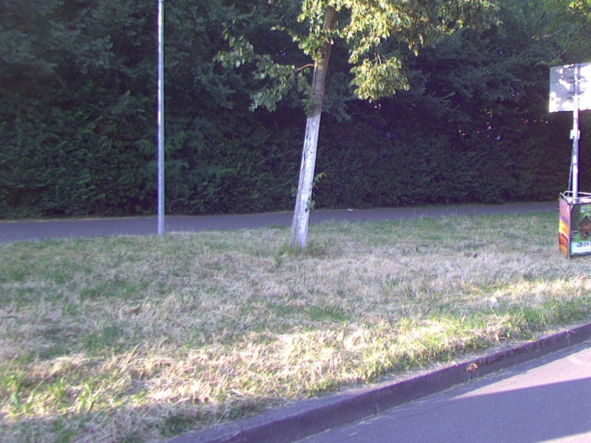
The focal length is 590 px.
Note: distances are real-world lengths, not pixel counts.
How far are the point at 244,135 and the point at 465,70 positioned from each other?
8.43 meters

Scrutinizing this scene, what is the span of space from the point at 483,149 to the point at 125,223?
52.1 feet

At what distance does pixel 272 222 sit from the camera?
13482 mm

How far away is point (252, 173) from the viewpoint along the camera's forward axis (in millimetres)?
18264

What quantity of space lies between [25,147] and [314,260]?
31.0ft

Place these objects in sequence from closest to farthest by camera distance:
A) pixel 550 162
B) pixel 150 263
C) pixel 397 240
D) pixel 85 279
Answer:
pixel 85 279 < pixel 150 263 < pixel 397 240 < pixel 550 162

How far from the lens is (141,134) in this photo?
16045 mm

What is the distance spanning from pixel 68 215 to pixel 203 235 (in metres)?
6.10

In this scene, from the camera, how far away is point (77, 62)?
47.2 ft

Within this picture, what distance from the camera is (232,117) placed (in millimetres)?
17470

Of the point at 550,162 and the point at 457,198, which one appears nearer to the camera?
the point at 457,198

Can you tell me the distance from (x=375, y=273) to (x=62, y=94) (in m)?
10.6

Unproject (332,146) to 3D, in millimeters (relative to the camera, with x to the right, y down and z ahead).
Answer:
(1317, -2490, 20252)

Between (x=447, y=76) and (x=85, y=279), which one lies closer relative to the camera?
(x=85, y=279)

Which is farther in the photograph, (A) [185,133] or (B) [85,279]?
(A) [185,133]

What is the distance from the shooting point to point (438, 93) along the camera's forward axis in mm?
21952

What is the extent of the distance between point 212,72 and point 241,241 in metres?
8.19

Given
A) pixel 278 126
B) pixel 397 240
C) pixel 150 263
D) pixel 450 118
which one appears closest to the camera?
pixel 150 263

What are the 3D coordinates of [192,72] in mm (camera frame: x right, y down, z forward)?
(-2786, -3925, 16269)

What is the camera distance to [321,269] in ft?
25.3

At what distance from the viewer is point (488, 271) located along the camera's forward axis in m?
7.91

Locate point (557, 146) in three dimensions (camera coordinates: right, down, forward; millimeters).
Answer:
(12963, -3522, 27957)

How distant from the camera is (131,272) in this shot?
7.18 m
